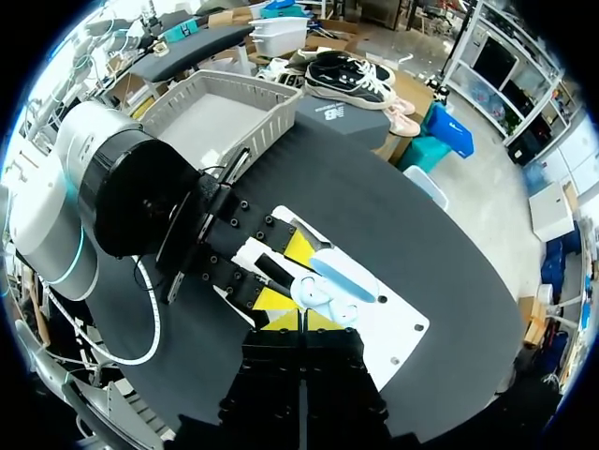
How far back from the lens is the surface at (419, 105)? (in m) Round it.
~0.70 m
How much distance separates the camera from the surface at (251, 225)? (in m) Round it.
~0.13 m
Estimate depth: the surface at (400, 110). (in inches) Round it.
~24 in
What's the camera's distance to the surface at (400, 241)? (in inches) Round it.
~11 in
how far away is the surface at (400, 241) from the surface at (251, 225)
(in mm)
~240 mm
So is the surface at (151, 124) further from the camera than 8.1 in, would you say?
yes
